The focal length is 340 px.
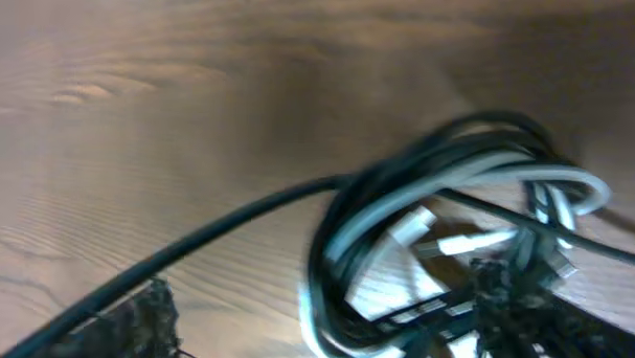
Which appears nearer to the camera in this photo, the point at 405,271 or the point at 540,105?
the point at 540,105

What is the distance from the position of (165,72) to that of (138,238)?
157 mm

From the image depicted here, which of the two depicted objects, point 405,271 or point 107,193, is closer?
point 405,271

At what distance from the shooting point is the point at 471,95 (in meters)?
0.17

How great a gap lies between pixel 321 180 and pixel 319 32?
93 mm

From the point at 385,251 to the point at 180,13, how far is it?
25.1 centimetres

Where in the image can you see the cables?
(454, 191)

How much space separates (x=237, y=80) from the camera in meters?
0.25

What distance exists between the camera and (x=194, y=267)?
0.929 ft

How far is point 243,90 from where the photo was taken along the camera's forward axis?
24.8 cm

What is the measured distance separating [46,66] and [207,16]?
0.28 meters

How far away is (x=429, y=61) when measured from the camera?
0.594 feet

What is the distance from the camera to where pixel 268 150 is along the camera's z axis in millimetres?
239

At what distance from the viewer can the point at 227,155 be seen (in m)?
0.26

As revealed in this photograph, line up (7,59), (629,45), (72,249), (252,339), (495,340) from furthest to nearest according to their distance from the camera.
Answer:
(7,59)
(72,249)
(252,339)
(629,45)
(495,340)

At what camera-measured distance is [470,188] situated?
174 millimetres

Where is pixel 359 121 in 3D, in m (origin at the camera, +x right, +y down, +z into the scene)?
(0.025, -0.034, 0.203)

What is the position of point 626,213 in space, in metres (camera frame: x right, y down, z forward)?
(0.131, 0.014, 0.143)
